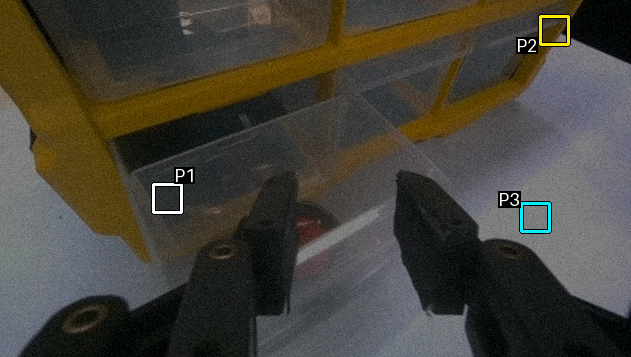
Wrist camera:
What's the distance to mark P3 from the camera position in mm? 258 mm
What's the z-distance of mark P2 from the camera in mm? 289 mm
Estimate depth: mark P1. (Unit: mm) 160 mm
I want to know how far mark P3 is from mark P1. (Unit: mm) 269 mm
